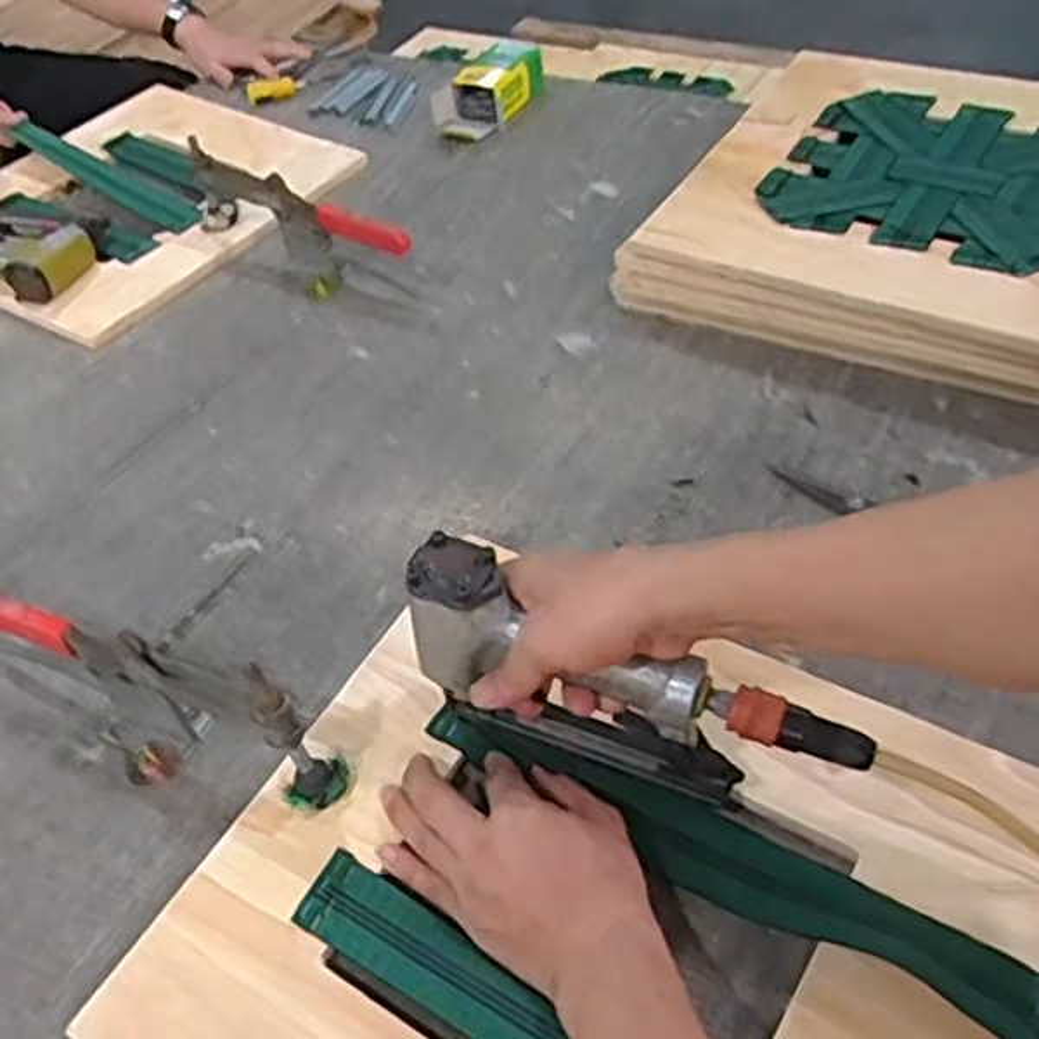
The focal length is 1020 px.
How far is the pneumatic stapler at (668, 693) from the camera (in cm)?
57.7
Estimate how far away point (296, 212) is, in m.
1.031
